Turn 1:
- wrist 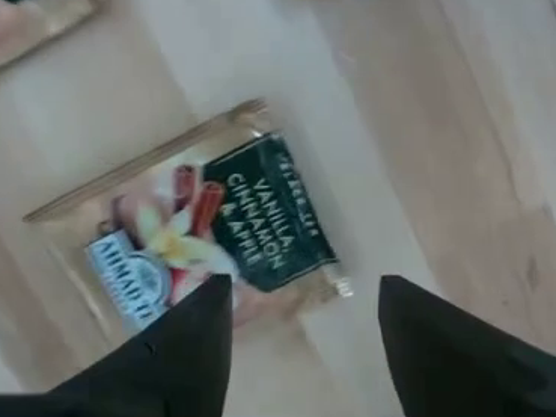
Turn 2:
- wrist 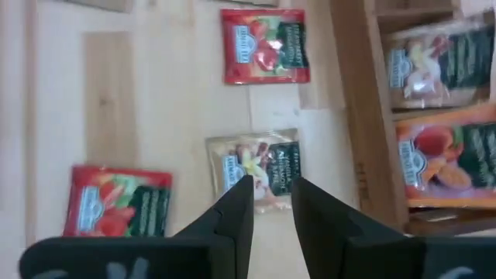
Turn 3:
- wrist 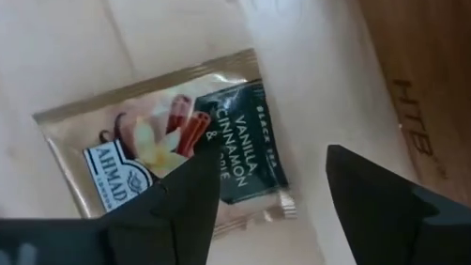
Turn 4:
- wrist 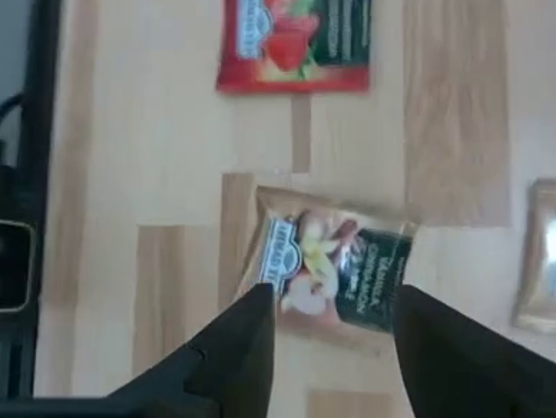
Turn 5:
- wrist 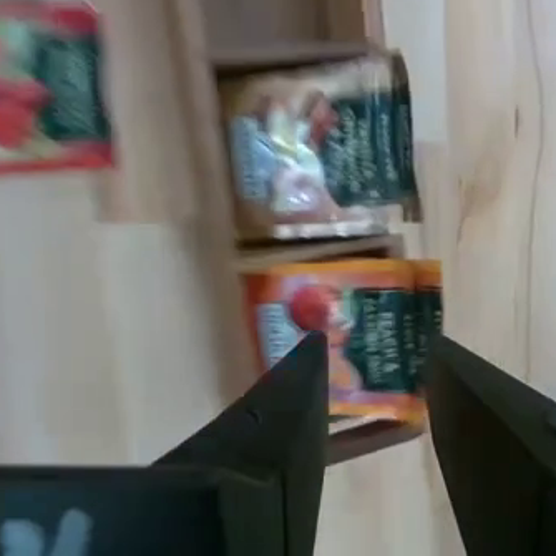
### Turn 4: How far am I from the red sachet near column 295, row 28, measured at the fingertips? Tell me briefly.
roughly 16.3 cm

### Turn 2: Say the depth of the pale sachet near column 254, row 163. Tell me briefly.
Approximately 20.7 cm.

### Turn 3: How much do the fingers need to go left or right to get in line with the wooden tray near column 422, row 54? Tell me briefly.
Best guess: 4.5 cm to the right.

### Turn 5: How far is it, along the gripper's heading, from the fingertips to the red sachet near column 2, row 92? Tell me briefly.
About 12.2 cm, forward only.

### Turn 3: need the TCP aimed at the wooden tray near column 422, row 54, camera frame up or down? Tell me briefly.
Up in the wrist-cam view.

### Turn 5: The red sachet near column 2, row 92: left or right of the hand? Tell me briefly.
From what I can see, left.

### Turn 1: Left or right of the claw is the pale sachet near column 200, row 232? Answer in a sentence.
Pretty sure it's left.

